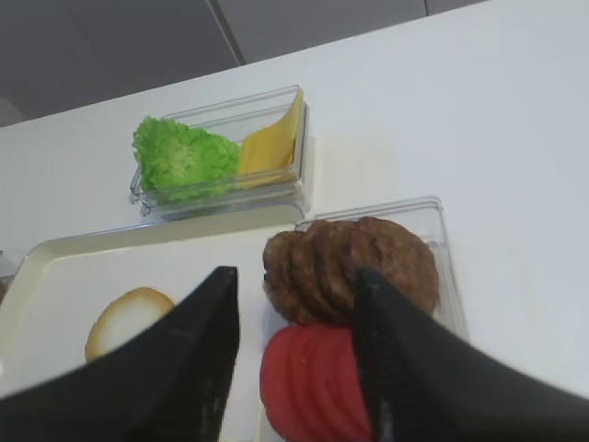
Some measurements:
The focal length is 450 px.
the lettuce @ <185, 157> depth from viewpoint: 545 mm
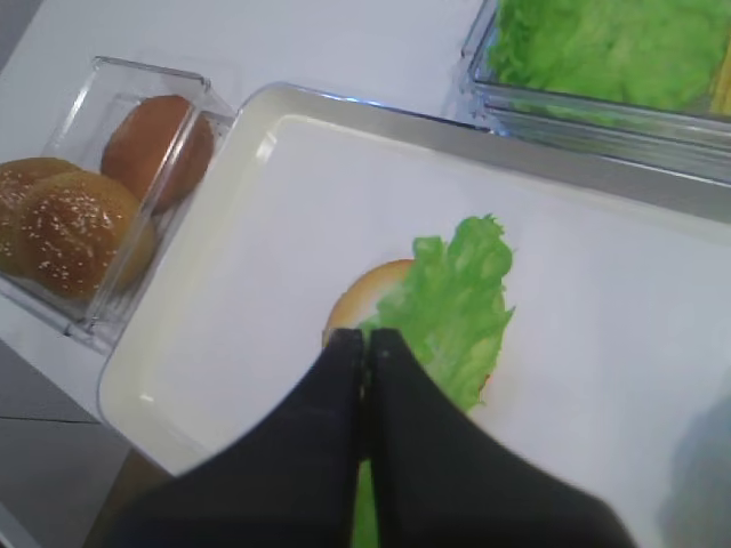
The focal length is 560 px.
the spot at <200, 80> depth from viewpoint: 392 mm
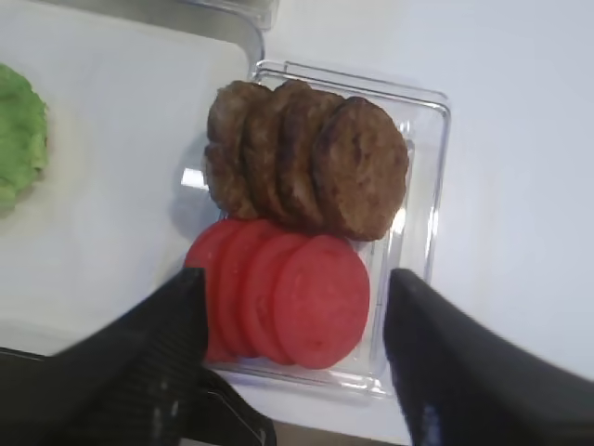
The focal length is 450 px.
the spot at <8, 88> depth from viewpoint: 302 mm
